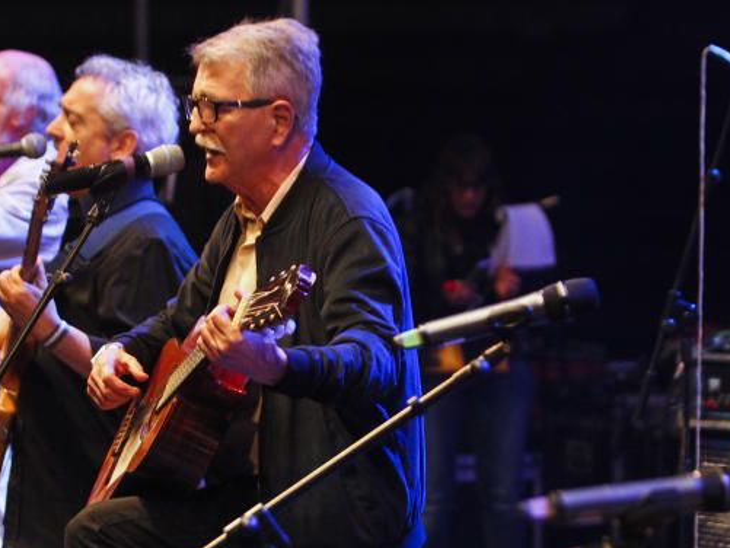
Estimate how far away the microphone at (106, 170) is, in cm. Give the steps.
Opposite edges: (41, 185), (184, 157)
Physical size across the view ≈ 30.9 cm
Size in the image = √((184 − 41)² + (185 − 157)²) = 146 px
Focal length ≈ 3770 px
Distance from the camera = focal length × physical size ÷ size in the image = 3770 × 30.9 ÷ 146 = 797.9 cm
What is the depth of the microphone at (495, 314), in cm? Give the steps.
Opposite edges: (400, 348), (597, 288)
Physical size across the view ≈ 33.3 cm
Size in the image = √((597 − 400)² + (348 − 288)²) = 206 px
Distance from the camera = focal length × physical size ÷ size in the image = 3770 × 33.3 ÷ 206 = 609.4 cm
